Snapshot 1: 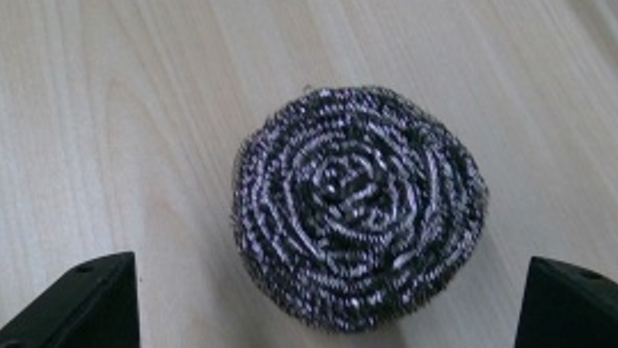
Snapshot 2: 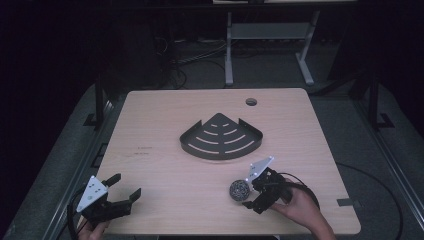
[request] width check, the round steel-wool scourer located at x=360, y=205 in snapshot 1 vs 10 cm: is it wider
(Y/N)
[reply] N
